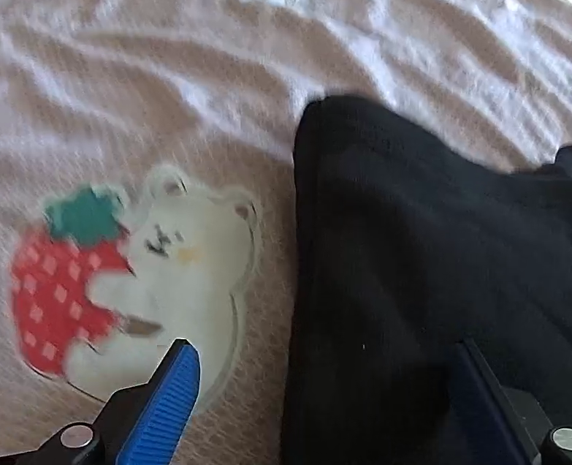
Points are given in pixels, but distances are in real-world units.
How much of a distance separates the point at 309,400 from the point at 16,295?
0.105m

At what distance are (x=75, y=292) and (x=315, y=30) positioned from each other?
0.185m

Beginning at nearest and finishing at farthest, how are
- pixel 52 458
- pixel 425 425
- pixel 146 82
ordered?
pixel 52 458, pixel 425 425, pixel 146 82

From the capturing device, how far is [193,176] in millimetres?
168

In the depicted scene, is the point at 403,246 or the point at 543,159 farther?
the point at 543,159

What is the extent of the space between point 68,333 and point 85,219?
0.143 ft

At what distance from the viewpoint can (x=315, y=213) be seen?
15.0 cm

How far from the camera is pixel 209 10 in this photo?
243 mm

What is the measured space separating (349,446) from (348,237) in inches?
2.54

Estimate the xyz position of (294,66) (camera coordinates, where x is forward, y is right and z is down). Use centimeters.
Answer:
(21.8, 0.4, -8.4)

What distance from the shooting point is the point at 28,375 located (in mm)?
120

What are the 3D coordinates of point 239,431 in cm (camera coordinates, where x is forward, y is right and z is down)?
(12.1, -1.4, 5.7)

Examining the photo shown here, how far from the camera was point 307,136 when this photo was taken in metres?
0.166

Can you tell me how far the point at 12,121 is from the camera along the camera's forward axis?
7.14 inches

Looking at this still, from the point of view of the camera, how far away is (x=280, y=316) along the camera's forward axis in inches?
5.67

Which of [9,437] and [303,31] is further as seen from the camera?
[303,31]

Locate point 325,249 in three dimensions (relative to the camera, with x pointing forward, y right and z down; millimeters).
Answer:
(140, 12, 5)

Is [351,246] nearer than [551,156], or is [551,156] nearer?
[351,246]

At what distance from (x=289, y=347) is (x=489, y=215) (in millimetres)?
86

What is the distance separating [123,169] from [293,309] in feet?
0.282

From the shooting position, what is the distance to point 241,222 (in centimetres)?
16.1

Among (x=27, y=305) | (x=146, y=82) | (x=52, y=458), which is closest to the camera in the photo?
(x=52, y=458)

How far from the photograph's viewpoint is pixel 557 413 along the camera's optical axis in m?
0.107
